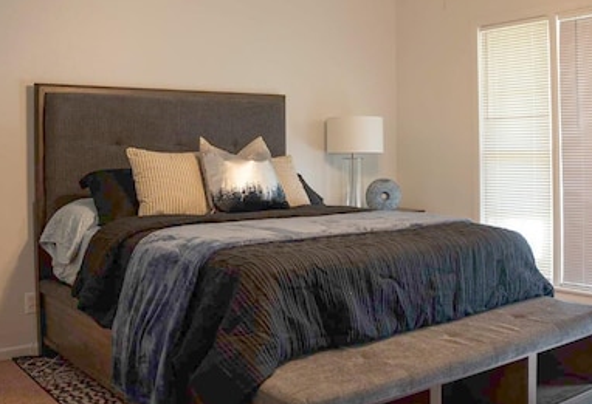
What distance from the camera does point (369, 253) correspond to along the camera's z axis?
2584 millimetres

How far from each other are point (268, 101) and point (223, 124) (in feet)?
1.40

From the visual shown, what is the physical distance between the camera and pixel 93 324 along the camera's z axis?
10.5 feet

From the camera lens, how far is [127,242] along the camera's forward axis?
3.05 metres

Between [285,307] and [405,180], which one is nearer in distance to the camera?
[285,307]

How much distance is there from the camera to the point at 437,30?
5.11 metres

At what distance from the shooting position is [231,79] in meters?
4.66

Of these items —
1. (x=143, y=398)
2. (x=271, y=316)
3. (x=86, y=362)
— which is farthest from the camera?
(x=86, y=362)

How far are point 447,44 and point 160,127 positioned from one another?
226cm

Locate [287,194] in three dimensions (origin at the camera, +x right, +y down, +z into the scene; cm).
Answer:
(-5, -5, 414)

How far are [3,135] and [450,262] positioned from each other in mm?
2595

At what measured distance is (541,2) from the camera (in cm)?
434

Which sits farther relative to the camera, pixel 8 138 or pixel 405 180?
pixel 405 180

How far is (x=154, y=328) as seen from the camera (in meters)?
2.56

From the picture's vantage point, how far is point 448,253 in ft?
9.13

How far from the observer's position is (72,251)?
3566 mm

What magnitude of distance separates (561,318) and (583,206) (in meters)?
1.77

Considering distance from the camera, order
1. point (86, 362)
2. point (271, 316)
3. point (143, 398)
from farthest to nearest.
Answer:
point (86, 362) > point (143, 398) > point (271, 316)

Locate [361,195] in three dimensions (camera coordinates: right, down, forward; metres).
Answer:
(0.53, -0.05, 5.37)

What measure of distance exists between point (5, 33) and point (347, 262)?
2549mm

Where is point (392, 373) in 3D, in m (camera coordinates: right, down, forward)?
(0.30, 0.53, 2.12)

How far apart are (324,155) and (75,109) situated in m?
1.89
